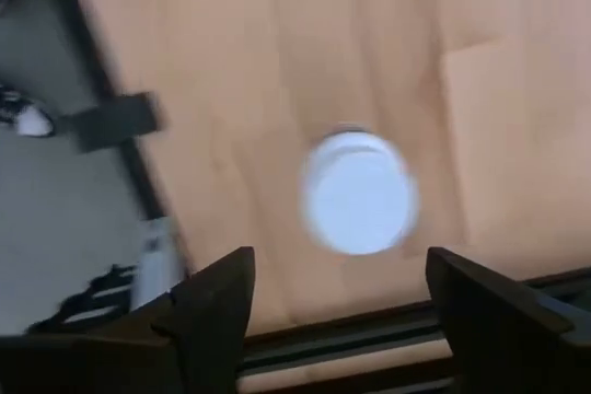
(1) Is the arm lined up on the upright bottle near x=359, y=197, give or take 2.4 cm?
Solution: yep
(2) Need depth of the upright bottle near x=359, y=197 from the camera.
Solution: 13.9 cm, roughly.
